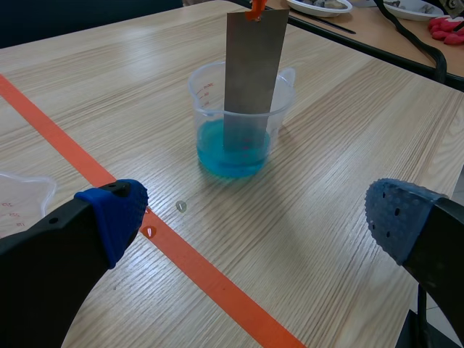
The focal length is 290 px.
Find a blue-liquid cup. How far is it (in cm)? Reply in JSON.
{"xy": [235, 143], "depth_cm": 25.4}
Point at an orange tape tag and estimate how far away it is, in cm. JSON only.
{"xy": [262, 326], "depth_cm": 19.9}
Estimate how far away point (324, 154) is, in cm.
33.2
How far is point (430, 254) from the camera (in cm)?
8.3
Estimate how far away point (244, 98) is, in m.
0.238
